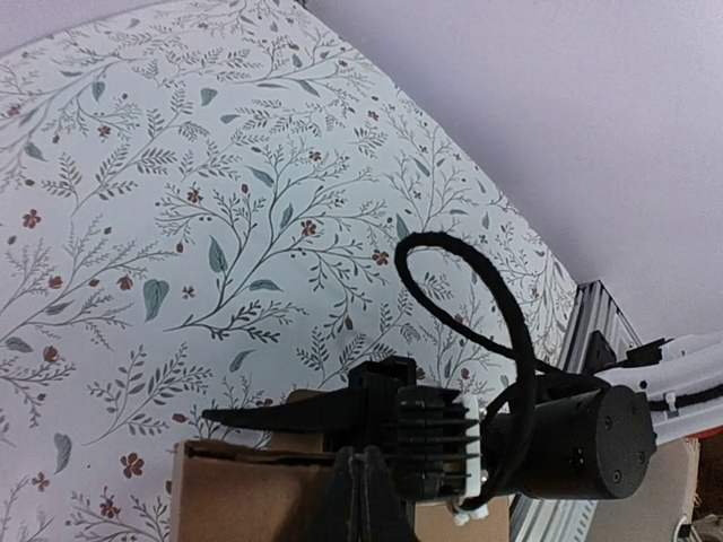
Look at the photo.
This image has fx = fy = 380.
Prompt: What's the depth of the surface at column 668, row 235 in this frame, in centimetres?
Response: 46.6 cm

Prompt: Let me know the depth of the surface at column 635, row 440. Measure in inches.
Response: 5.6 in

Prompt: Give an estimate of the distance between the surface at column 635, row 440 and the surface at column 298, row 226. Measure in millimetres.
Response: 302 mm

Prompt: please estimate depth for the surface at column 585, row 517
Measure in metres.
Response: 0.349 m

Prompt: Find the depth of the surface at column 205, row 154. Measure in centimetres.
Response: 32.8 cm

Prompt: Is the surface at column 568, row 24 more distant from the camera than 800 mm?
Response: no

